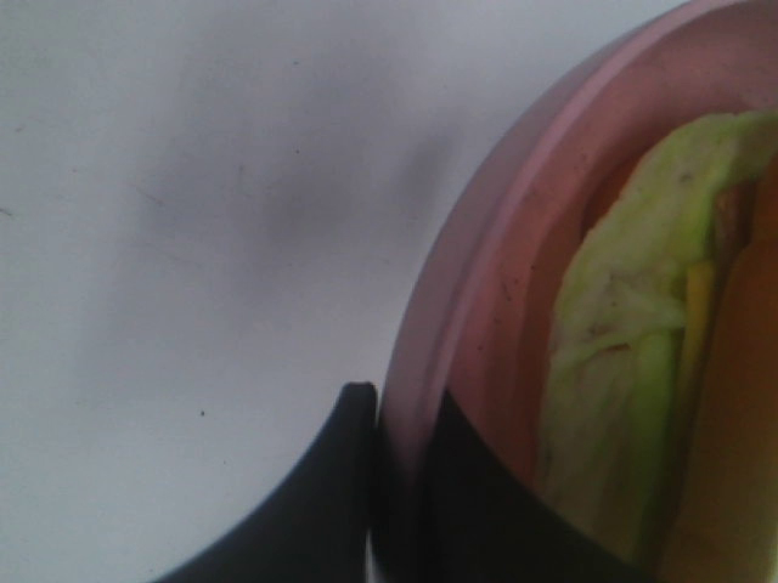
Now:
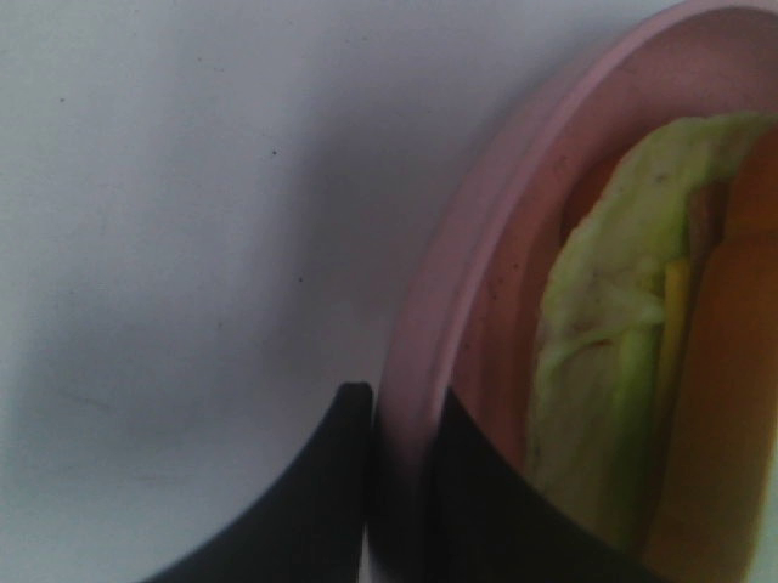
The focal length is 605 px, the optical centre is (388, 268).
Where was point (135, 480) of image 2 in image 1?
[178, 262]
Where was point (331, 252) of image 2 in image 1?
[322, 144]
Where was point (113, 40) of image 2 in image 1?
out of view
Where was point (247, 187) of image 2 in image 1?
[277, 89]
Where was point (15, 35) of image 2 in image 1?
out of view
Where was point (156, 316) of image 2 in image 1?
[208, 158]
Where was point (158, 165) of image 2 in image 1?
[226, 62]
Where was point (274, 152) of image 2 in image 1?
[297, 71]
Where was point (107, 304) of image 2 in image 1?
[181, 143]
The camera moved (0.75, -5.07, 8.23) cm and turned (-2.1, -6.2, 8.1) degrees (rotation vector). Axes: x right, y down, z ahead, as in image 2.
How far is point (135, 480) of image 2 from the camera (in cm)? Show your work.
Same point in image 1: (178, 262)
Lens distortion: small
Corrected for the turn = (178, 262) rotated by (2.1, 6.2, -8.1) degrees = (248, 265)
Shift in y = 265 - 480 = -215 px
Pixels from centre = 265 - 268 = -3 px
Depth = (focal length * move down - pixels from centre * move ahead) / shift = (605 * (-5.07) - (-3) * 8.23) / (-215) = (-3067.35 - (-24.69)) / (-215) = -3042.66 / (-215) = 14.2 cm
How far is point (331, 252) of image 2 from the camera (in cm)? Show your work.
Same point in image 1: (322, 144)
Lens distortion: small
Corrected for the turn = (322, 144) rotated by (2.1, 6.2, -8.1) degrees = (369, 128)
Shift in y = 128 - 252 = -124 px
Pixels from centre = 128 - 268 = -140 px
Depth = (focal length * move down - pixels from centre * move ahead) / shift = (605 * (-5.07) - (-140) * 8.23) / (-124) = (-3067.35 - (-1152.2)) / (-124) = -1915.15 / (-124) = 15.4 cm
